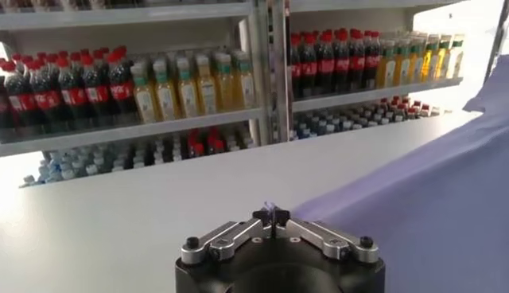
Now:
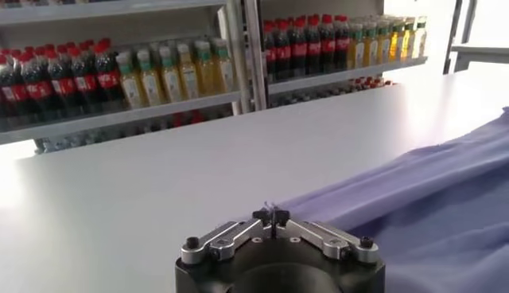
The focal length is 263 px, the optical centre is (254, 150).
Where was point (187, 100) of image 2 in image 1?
[203, 116]
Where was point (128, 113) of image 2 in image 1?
[140, 127]
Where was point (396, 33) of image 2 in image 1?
[430, 52]
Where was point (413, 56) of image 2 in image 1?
[447, 76]
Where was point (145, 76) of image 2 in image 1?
[161, 88]
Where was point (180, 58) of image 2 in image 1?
[198, 71]
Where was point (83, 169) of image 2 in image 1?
[82, 212]
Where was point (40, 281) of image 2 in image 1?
out of view
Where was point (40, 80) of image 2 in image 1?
[49, 89]
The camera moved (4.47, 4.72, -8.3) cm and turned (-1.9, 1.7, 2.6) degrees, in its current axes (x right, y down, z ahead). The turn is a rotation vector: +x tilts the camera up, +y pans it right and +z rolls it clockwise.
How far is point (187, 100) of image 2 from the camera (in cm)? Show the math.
Match in image 1: (203, 116)
Lens distortion: small
Corrected for the turn = (203, 116) rotated by (1.9, -1.7, -2.6) degrees = (193, 109)
Parallax in y = 109 - 100 = 9 px, too small to triangulate
Estimated depth ≈ 100.5 cm
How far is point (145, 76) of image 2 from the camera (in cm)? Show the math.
Match in image 1: (161, 88)
Lens distortion: small
Corrected for the turn = (161, 88) rotated by (1.9, -1.7, -2.6) degrees = (148, 83)
Parallax in y = 83 - 76 = 7 px, too small to triangulate
Estimated depth ≈ 94.8 cm
